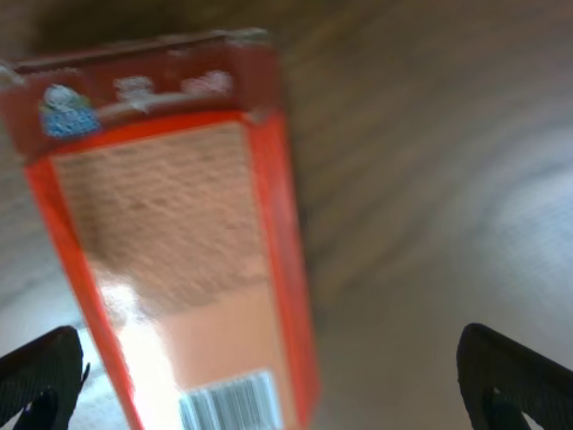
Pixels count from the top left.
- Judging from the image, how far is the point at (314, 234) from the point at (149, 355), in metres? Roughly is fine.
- Close to 0.08 m.
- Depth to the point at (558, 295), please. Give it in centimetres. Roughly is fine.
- Maybe 22 cm.
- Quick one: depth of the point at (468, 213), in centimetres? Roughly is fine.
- 19 cm, roughly.
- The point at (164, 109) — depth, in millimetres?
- Depth: 101 mm.
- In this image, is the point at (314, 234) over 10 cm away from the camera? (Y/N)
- Y
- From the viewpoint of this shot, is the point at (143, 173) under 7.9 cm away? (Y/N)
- N
